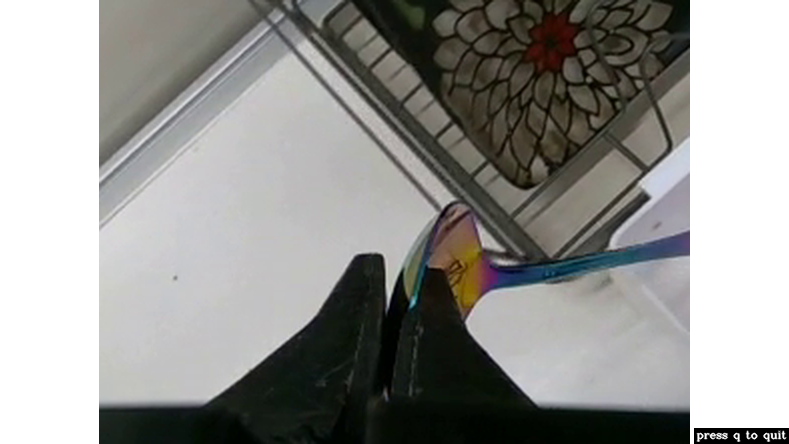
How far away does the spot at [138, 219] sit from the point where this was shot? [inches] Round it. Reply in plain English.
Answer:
Relative to the camera, the spot at [138, 219] sits at a depth of 20 inches.
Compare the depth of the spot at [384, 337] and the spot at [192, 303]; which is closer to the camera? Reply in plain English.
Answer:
Looking at the spot at [384, 337] and the spot at [192, 303], the camera sits closer to the spot at [384, 337].
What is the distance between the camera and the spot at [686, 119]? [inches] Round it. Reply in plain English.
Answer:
From where the picture was taken, the spot at [686, 119] is about 15 inches away.
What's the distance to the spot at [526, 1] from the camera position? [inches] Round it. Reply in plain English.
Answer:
Along the camera's viewing axis, the spot at [526, 1] is 13 inches out.
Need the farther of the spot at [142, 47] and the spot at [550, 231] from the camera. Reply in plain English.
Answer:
Measured from the camera, the farther of the spot at [142, 47] and the spot at [550, 231] is the spot at [142, 47].
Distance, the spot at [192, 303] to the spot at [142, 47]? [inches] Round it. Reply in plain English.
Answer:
As the crow flies, the spot at [192, 303] to the spot at [142, 47] is 7 inches.
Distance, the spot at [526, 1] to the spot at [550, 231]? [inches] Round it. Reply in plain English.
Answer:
The distance of the spot at [526, 1] from the spot at [550, 231] is about 5 inches.
